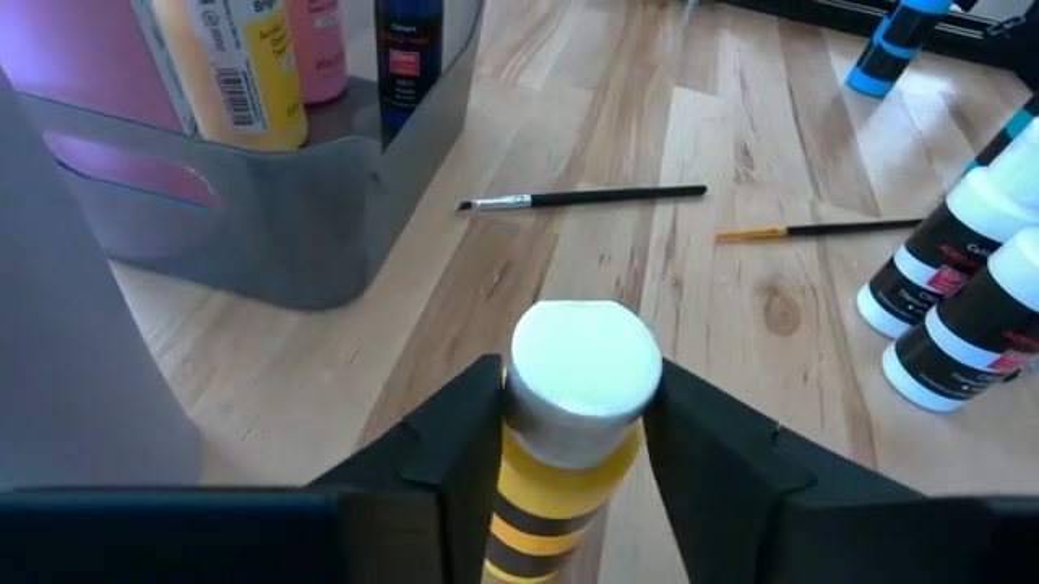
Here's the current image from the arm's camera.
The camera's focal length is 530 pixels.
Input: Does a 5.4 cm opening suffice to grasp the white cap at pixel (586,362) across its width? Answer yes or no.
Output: yes
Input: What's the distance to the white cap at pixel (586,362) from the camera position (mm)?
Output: 95 mm, roughly.
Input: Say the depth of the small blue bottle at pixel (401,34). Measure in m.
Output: Maybe 0.256 m.
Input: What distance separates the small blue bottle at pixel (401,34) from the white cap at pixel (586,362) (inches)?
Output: Estimated: 8.8 in.
